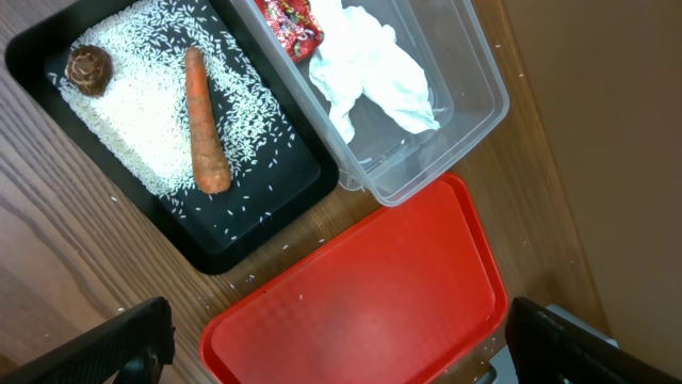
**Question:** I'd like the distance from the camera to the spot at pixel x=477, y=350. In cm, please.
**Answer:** approximately 58.1 centimeters

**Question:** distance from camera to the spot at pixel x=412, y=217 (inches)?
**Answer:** approximately 18.9 inches

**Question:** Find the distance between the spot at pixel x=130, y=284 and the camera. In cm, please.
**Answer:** approximately 37.4 centimeters

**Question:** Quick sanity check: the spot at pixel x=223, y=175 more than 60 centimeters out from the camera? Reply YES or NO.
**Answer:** NO

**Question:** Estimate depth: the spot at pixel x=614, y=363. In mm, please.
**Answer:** approximately 60 millimeters

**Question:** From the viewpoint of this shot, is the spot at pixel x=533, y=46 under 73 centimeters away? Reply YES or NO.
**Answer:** YES

